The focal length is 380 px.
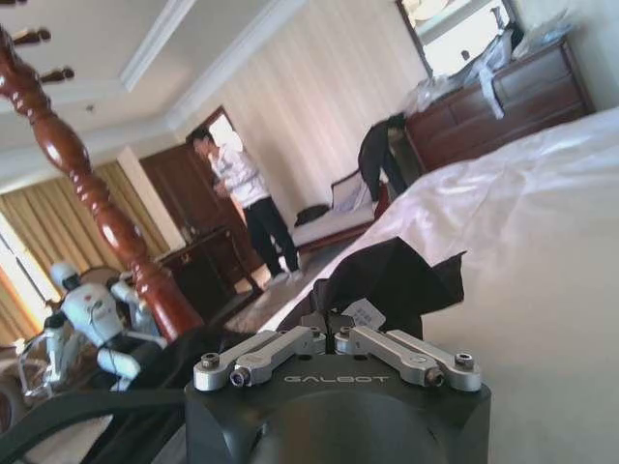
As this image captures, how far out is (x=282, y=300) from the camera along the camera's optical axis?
333.3cm

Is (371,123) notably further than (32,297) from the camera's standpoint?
No

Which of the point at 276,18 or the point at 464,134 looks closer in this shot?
the point at 464,134

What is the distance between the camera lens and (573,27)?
2215 millimetres

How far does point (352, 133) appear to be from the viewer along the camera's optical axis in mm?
3830

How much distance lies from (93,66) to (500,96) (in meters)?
3.40

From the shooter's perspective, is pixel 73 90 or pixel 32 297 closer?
pixel 73 90

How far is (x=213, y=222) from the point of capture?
17.100 feet

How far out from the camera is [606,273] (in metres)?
0.42

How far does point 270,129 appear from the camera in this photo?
4.41m

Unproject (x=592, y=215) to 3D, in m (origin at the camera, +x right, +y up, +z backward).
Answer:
(0.437, 0.031, -0.567)

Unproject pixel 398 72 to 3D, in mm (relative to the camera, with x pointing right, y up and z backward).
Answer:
(833, 1434, -3316)

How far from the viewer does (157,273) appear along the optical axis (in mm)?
890

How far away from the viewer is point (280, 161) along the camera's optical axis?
14.808ft

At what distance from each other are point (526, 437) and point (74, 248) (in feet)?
18.08

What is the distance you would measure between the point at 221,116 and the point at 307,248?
7.109 ft

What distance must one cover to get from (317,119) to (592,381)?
3.92 metres

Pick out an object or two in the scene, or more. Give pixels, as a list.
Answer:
- small white tag (362,312)
